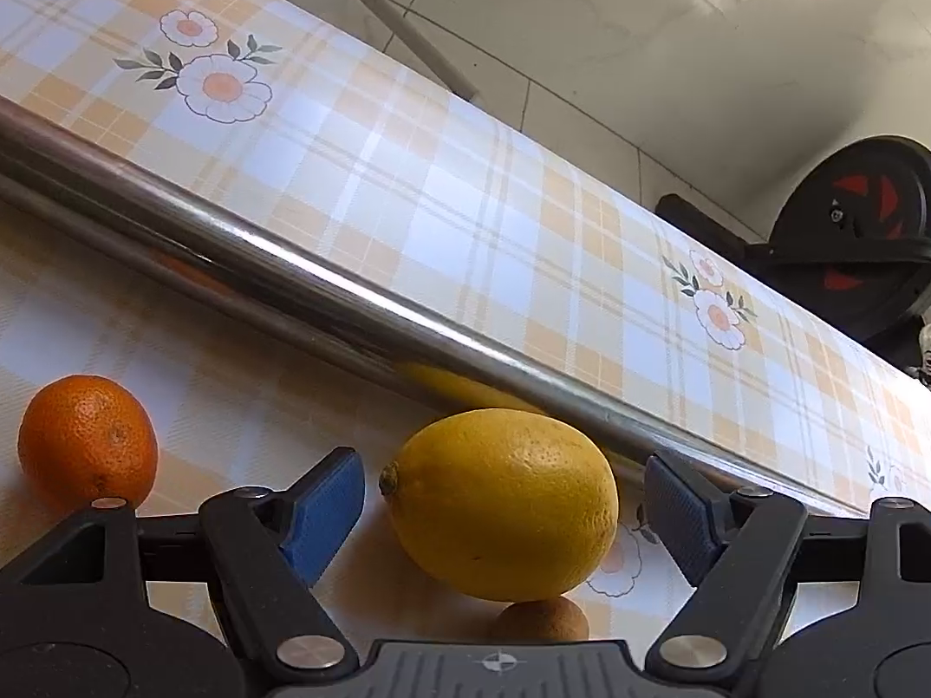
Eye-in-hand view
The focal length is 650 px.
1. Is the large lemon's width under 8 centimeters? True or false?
true
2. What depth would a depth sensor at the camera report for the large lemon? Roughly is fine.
15 centimeters
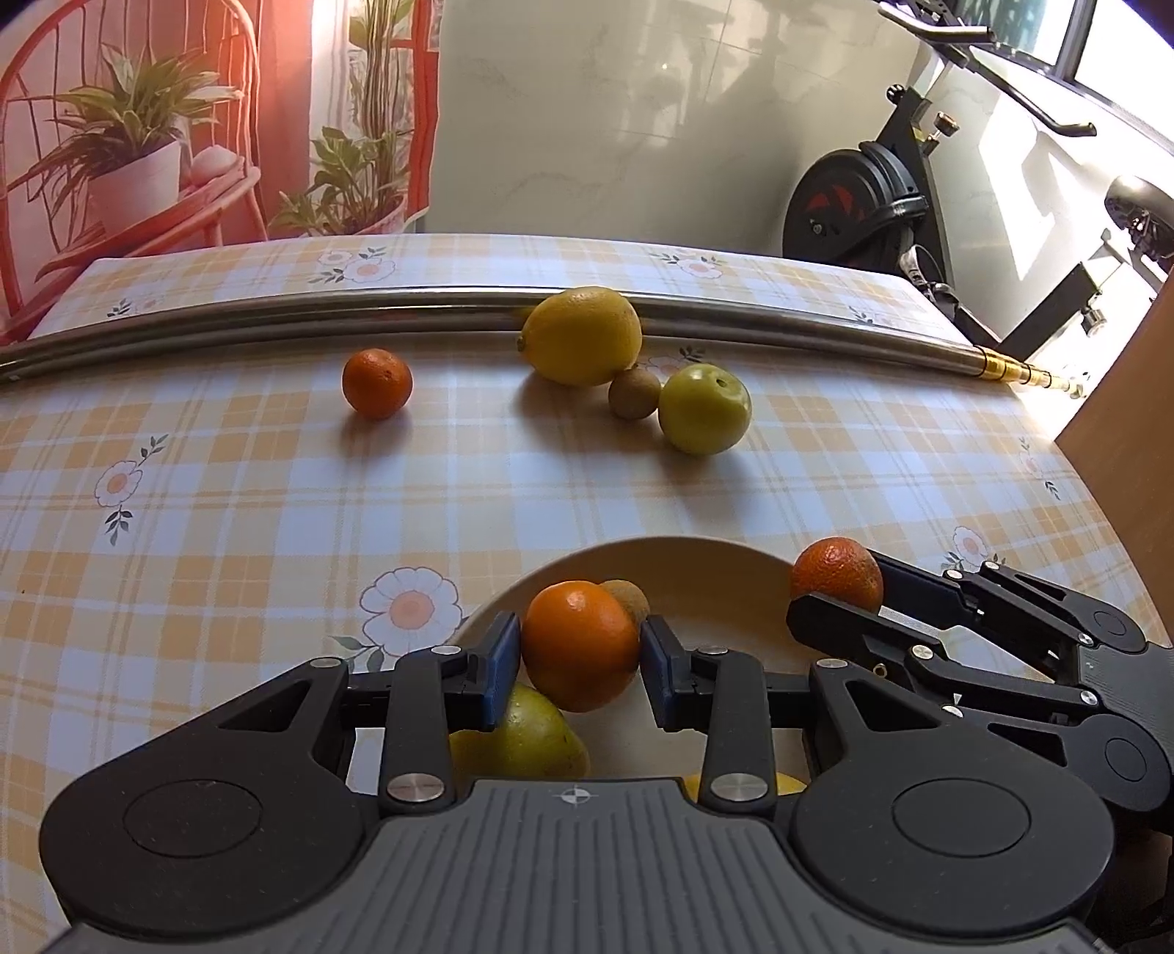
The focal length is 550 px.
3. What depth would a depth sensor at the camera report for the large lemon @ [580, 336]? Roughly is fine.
27 centimeters
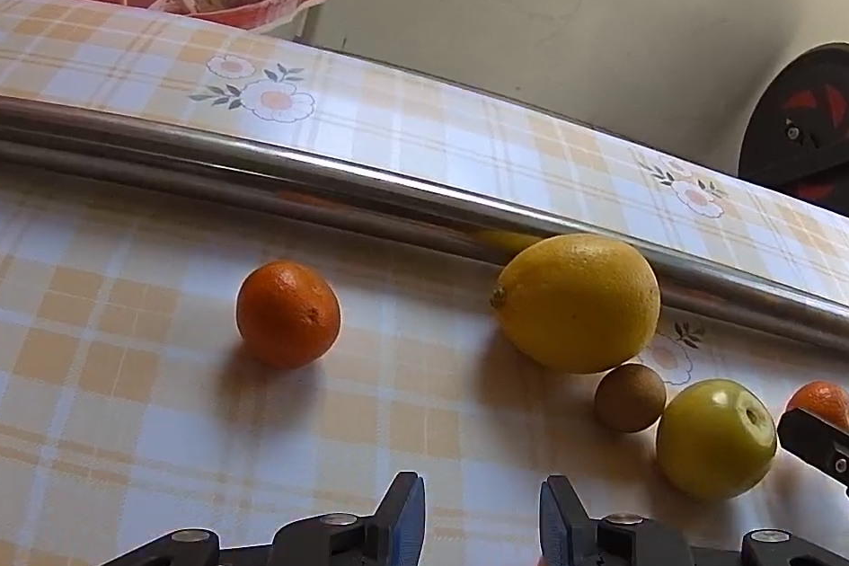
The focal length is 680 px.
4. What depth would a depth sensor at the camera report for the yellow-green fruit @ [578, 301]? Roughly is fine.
24 centimeters
